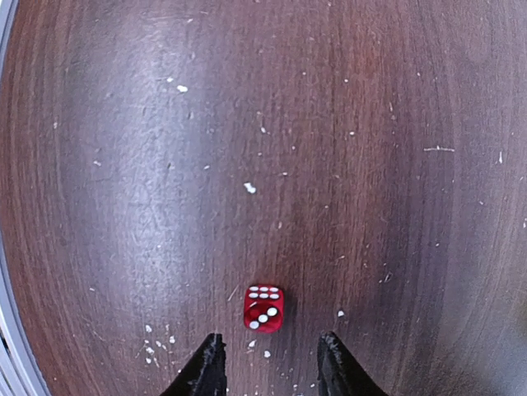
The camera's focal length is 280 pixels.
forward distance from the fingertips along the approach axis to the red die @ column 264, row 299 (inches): 0.8
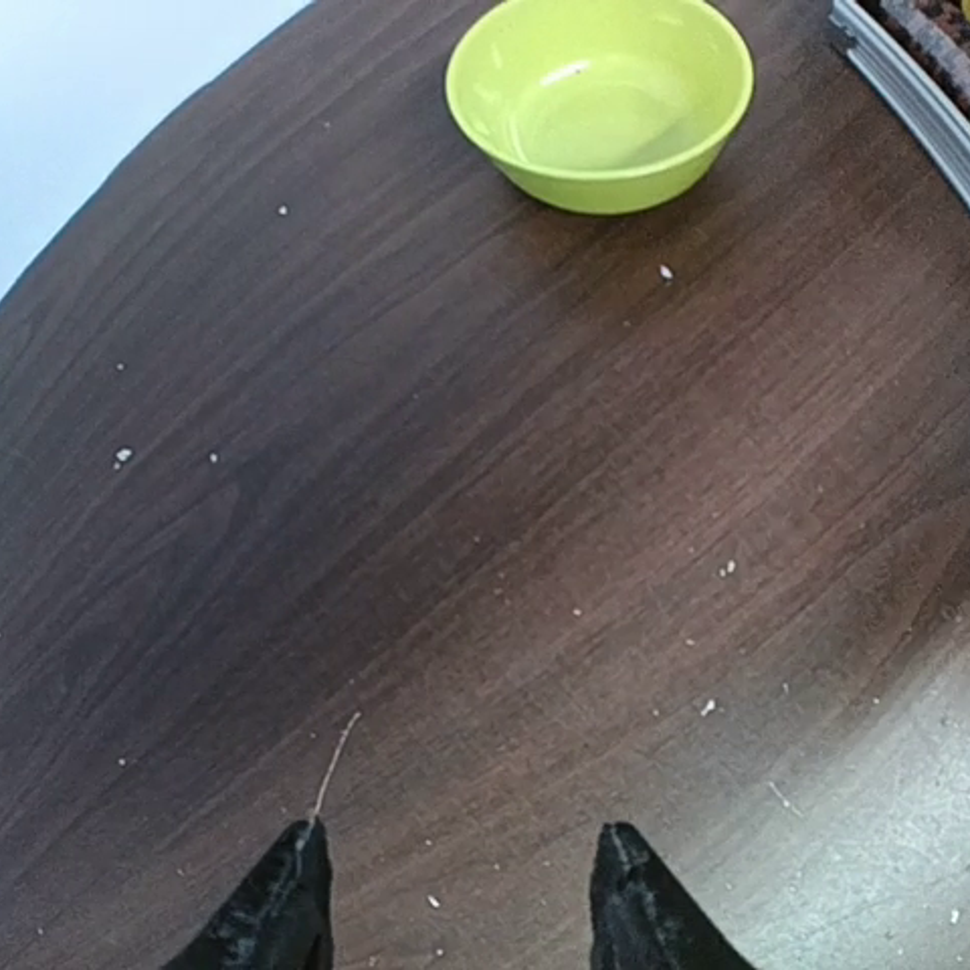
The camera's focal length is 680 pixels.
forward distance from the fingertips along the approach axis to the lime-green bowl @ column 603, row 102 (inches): 9.3
